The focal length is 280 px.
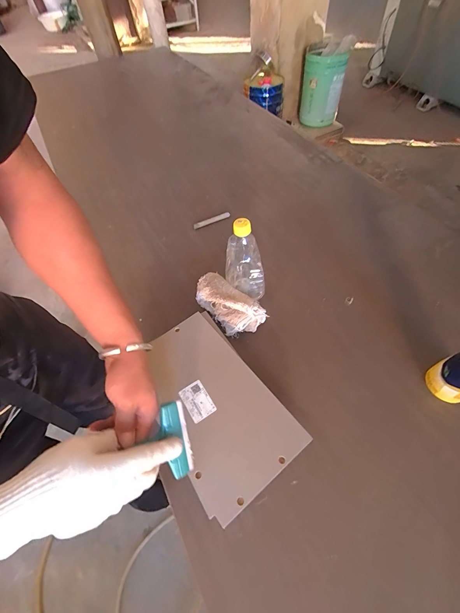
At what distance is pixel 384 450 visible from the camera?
17.82 inches

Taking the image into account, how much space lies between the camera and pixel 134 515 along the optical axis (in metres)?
0.93

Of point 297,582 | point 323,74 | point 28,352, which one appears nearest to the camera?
point 297,582

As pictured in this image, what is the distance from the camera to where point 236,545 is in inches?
15.55

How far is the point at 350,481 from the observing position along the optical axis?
0.43 m

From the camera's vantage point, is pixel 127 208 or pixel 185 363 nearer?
pixel 185 363

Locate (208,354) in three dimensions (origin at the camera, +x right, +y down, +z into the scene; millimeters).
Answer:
(-39, 86, 506)

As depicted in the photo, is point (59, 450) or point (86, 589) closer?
point (59, 450)

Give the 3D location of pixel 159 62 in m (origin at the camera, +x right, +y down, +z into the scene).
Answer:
(-0.385, -1.332, 1.521)

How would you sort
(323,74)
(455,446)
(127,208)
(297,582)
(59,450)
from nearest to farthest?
(59,450)
(297,582)
(455,446)
(127,208)
(323,74)

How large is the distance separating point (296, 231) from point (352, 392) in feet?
1.43

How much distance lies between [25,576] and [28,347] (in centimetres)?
87.2

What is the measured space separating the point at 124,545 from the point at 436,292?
115.2 cm

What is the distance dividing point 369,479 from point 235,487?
21.5cm

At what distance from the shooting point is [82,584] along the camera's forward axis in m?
0.84

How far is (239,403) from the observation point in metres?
0.45

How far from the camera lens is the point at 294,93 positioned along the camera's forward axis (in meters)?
1.92

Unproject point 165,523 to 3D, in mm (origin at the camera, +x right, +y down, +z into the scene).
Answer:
(-214, 718, 922)

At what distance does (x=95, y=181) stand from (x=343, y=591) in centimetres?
109.4

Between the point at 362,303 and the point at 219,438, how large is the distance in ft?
1.35

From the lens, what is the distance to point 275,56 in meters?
1.77

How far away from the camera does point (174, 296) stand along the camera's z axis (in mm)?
615
